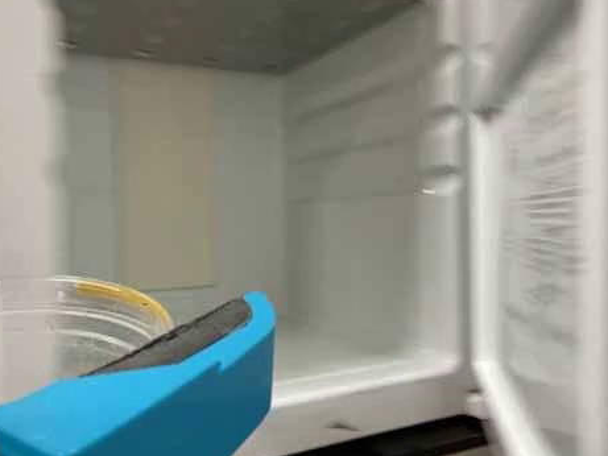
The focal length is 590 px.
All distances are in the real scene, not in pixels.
The point at (x=464, y=237) and the point at (x=156, y=237) are 289 mm apart.
Comparing how far the point at (x=156, y=237) and the point at (x=424, y=427) are from the camera, the farther is the point at (x=156, y=237).
For the point at (x=483, y=211) versus the point at (x=181, y=266), the deeper object is the point at (x=181, y=266).
The range from the camera to the point at (x=464, y=237) is 402 mm.
Between the point at (x=424, y=427) and the point at (x=483, y=211), the distance is 148 mm.
